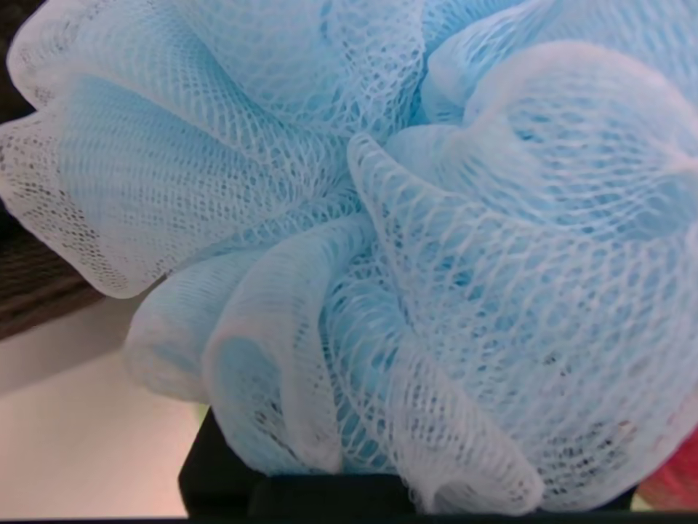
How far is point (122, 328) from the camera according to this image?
12.77 inches

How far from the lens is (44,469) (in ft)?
1.010

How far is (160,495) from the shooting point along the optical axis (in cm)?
30.2

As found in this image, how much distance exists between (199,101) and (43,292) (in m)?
0.190

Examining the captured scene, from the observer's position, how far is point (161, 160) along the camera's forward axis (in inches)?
3.52

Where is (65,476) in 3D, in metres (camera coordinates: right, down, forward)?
(-0.191, 0.144, 0.307)

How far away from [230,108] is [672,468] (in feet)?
0.914

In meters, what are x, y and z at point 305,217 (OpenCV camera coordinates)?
(-0.008, -0.009, 0.090)

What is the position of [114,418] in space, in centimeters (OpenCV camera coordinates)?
(-16.0, 10.7, 31.2)

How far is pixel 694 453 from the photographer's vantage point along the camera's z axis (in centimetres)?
23.6

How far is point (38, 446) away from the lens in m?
0.311

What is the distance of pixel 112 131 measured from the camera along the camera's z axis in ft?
0.292

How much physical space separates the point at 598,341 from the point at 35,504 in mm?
372

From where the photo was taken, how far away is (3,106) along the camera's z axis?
0.304m

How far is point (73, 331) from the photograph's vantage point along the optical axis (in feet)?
1.066
